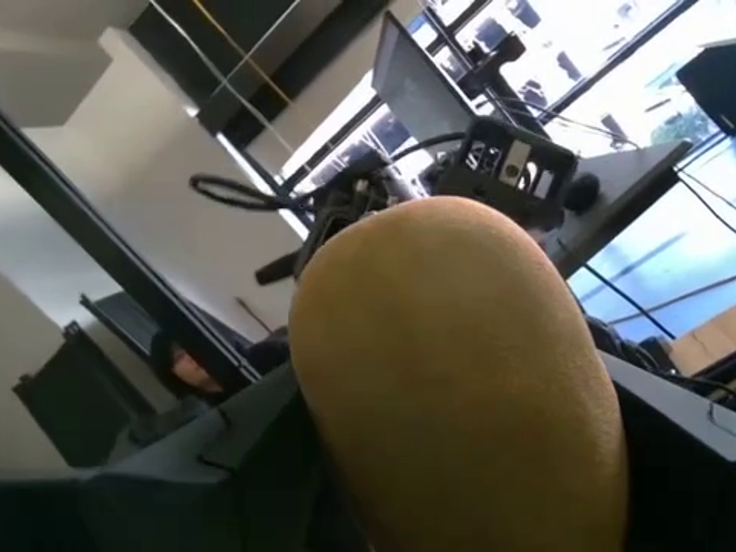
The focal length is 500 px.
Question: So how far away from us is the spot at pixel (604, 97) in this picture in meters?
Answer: 3.25

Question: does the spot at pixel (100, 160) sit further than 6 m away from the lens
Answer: No

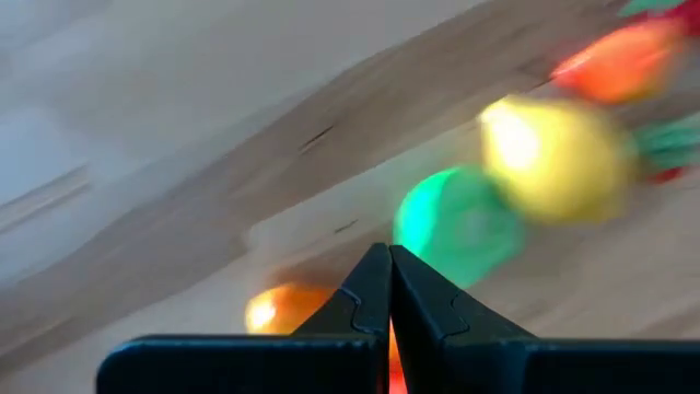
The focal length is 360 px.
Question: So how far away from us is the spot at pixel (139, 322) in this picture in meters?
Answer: 0.16

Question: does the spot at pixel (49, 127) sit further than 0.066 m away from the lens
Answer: Yes

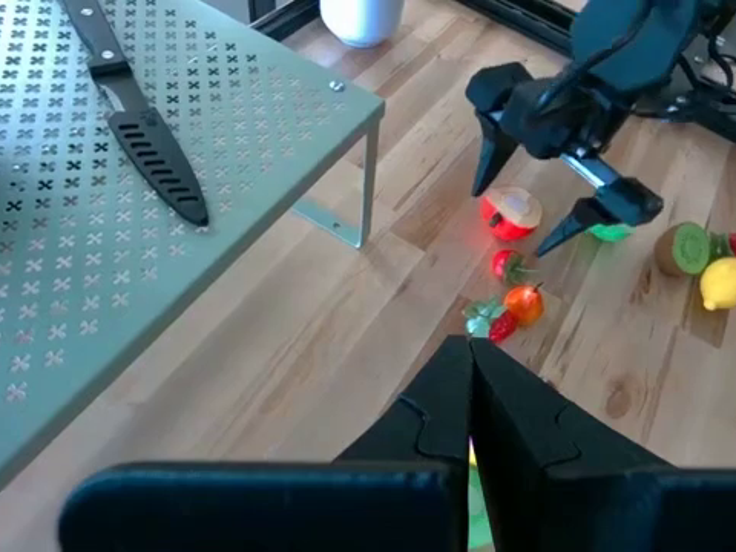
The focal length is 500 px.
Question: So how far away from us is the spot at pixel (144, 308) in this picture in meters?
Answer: 0.21

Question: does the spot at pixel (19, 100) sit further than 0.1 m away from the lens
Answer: Yes

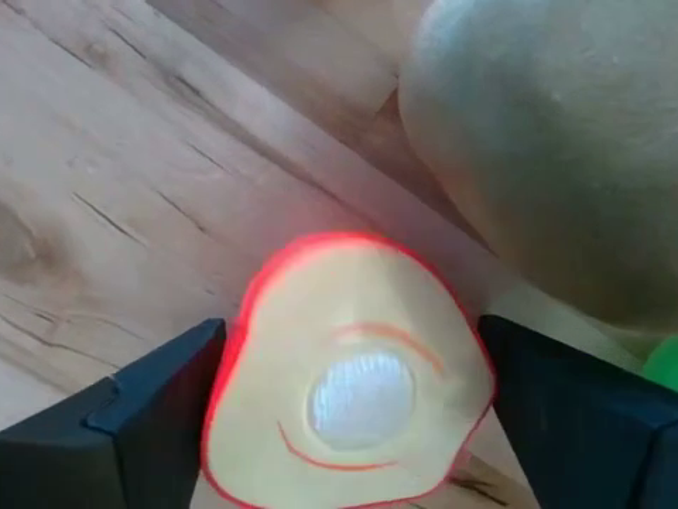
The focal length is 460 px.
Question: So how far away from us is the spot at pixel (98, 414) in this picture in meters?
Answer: 0.06

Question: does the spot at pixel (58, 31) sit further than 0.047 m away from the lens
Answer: Yes

